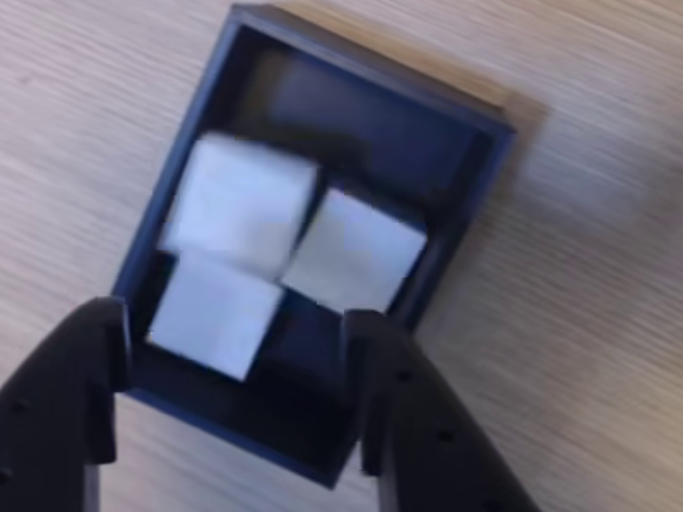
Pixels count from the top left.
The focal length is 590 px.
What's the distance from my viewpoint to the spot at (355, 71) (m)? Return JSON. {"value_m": 0.119}
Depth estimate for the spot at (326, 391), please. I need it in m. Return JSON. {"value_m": 0.140}
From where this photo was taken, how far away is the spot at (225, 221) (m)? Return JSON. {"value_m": 0.116}
